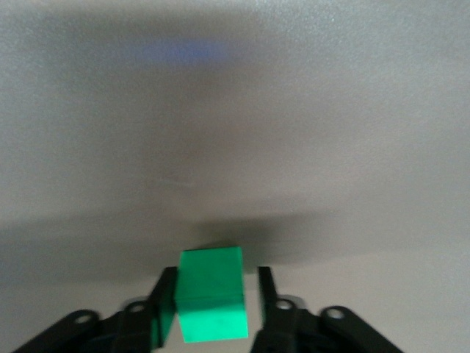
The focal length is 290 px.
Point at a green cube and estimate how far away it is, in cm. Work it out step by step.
Location: (209, 299)
Opposite edges: (174, 297), (243, 292)
Size in pixels = √((243 - 174)² + (297 - 292)²) = 69 px
True size ≈ 3.4 cm
Depth = focal length · true size / size in pixels = 290 · 3.4 / 69 = 14.3 cm
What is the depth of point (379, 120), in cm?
13.3
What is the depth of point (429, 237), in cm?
16.7
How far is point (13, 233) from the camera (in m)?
0.156
